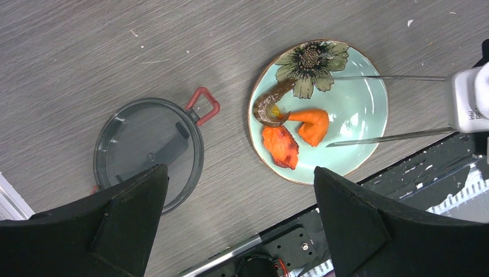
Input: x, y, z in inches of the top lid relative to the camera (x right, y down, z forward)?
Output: (-5.0, -0.2, 13.2)
